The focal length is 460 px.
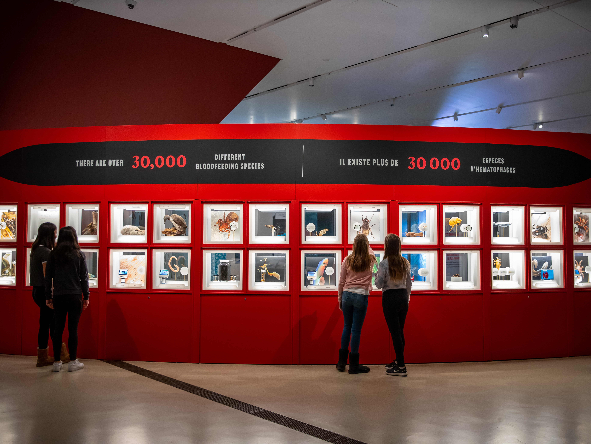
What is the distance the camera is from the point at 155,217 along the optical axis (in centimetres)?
561

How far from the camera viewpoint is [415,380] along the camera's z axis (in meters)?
4.66

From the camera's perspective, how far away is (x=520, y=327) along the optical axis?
18.5 feet

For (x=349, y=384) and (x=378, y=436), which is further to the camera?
(x=349, y=384)

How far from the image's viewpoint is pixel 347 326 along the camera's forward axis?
5021mm

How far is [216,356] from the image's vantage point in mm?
5429

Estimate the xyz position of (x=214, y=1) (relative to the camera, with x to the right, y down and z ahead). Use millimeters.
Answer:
(-1130, -3056, 6383)

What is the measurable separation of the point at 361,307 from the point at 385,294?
30 centimetres

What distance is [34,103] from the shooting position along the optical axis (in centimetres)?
685

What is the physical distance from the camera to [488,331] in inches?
219

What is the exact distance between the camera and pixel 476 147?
18.6 feet

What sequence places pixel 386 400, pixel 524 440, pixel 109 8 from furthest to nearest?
pixel 109 8, pixel 386 400, pixel 524 440

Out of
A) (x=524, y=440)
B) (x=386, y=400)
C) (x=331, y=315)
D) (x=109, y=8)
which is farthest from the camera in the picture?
(x=109, y=8)

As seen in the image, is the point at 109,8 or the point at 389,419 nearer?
the point at 389,419

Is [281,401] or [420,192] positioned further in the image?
[420,192]

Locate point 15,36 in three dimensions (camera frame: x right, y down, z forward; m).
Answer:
(-4.11, -2.72, 6.79)

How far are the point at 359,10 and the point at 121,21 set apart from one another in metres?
3.60

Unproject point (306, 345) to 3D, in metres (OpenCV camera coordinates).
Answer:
(0.13, 1.46, 5.38)

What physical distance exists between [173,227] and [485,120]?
9.46 meters

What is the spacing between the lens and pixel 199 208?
5520 mm

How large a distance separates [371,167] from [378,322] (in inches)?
73.0

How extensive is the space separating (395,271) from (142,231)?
122 inches

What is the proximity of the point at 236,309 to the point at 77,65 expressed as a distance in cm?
447
